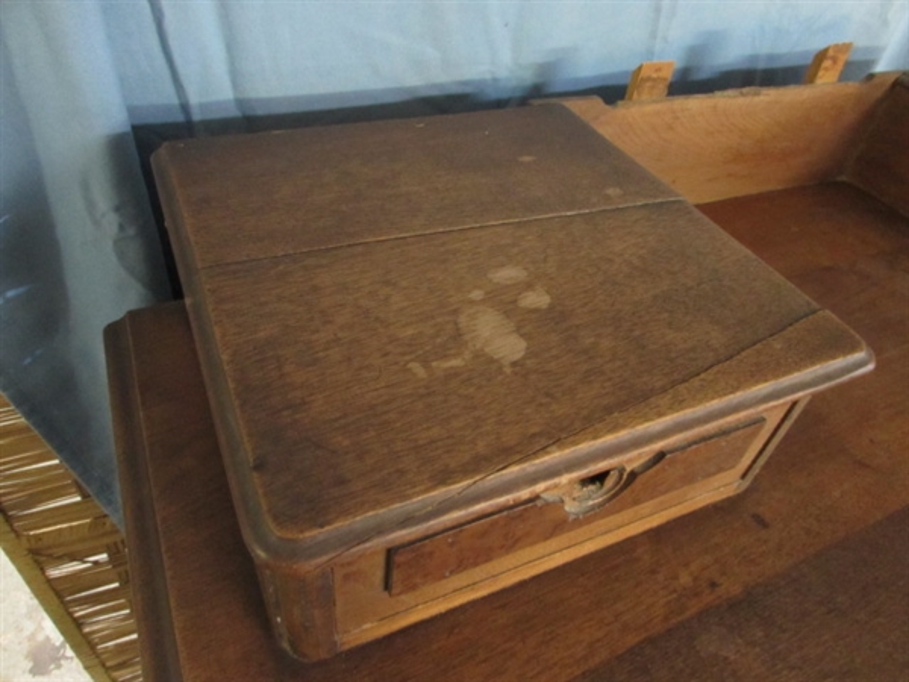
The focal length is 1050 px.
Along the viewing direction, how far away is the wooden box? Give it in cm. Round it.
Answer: 43 centimeters
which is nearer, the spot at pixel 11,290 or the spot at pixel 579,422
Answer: the spot at pixel 579,422
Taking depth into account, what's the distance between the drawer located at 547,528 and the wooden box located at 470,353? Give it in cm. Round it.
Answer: 9 centimeters
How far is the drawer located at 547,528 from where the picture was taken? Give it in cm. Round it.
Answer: 46 centimeters
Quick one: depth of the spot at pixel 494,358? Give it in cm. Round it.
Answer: 43 centimeters
